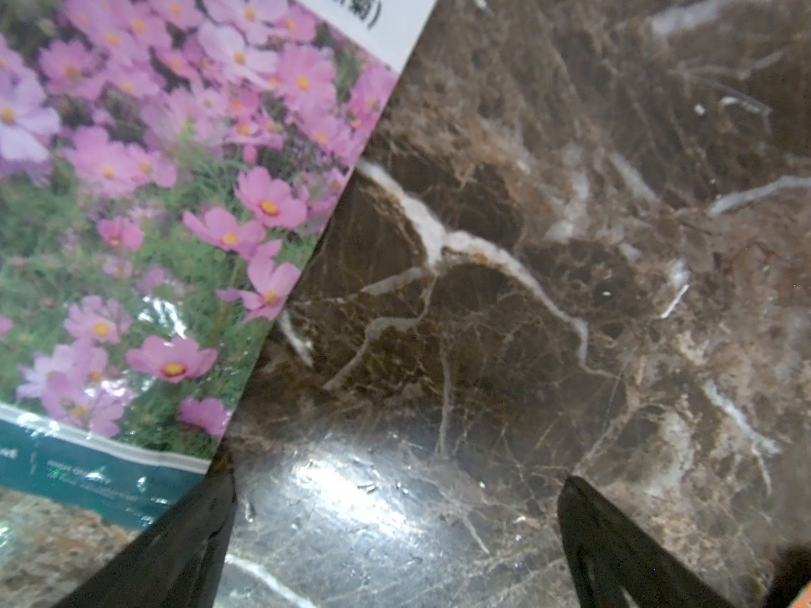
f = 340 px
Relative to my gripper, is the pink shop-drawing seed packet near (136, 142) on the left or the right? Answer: Left.
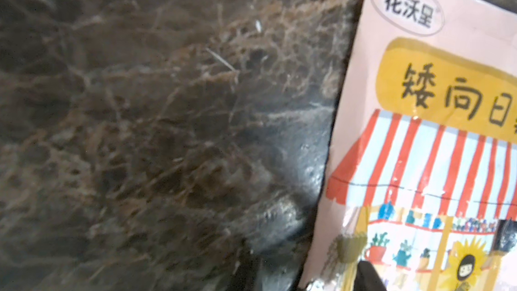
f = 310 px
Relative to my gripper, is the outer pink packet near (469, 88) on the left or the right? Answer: Right.
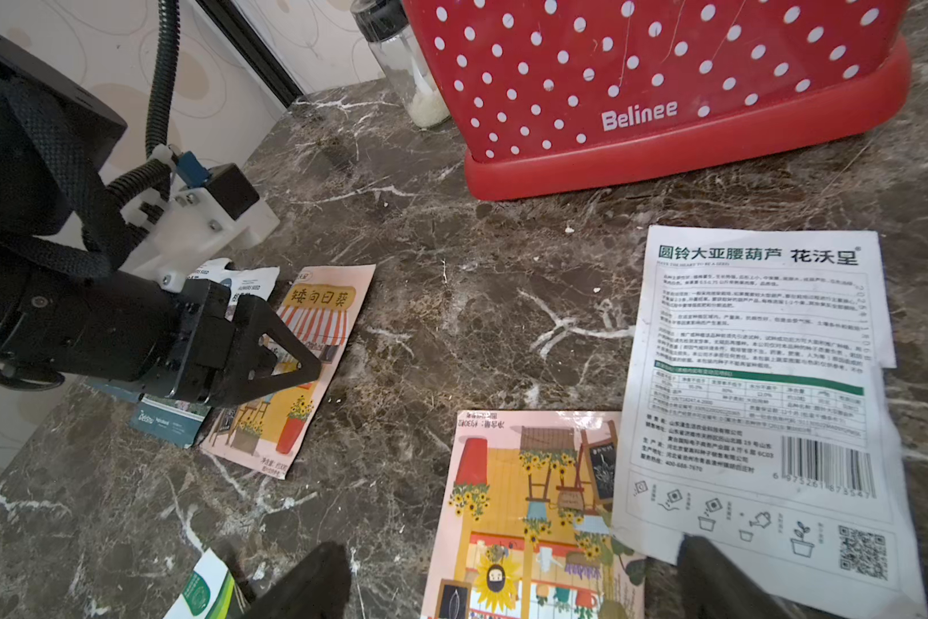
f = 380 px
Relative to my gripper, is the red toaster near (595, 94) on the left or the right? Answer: Right.
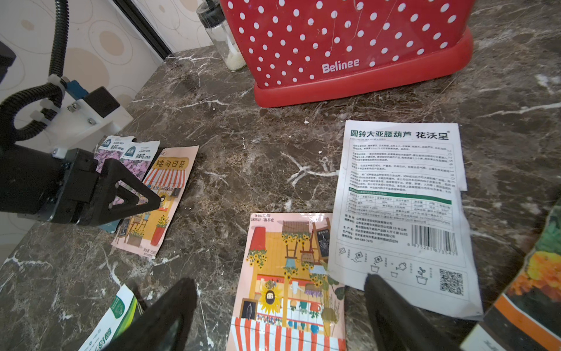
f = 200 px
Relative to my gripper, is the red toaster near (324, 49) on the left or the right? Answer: Right.
